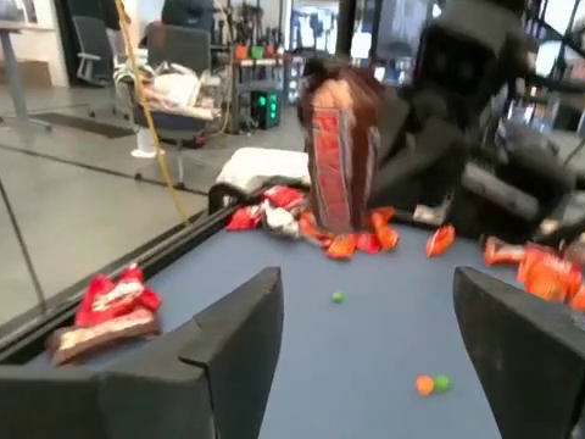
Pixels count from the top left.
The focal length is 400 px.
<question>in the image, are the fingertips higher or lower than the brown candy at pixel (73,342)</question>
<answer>higher</answer>
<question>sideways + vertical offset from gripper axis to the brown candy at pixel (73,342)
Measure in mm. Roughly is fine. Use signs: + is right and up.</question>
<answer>[-241, -163]</answer>
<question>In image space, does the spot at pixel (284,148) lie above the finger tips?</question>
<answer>yes</answer>
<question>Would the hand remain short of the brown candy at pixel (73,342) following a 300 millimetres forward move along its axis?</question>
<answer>no</answer>
